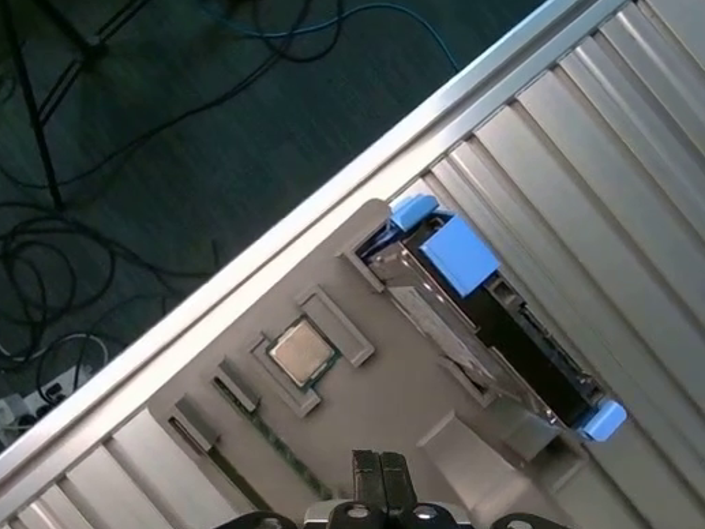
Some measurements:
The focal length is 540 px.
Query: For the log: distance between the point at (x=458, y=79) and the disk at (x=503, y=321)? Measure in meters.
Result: Approximately 0.219m.
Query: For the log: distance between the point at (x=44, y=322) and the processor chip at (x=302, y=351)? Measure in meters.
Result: Approximately 1.034m.
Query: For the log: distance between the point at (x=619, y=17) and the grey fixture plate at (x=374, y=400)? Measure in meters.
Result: Approximately 0.317m.
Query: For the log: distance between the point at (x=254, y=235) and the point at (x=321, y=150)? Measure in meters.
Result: Approximately 0.239m.
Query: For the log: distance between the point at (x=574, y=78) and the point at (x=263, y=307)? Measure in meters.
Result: Approximately 0.266m.
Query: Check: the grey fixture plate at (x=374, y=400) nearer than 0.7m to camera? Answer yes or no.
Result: yes
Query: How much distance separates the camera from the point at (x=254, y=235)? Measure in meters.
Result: Maybe 1.181m.
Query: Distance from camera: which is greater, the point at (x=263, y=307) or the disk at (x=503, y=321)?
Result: The point at (x=263, y=307) is the more distant one.
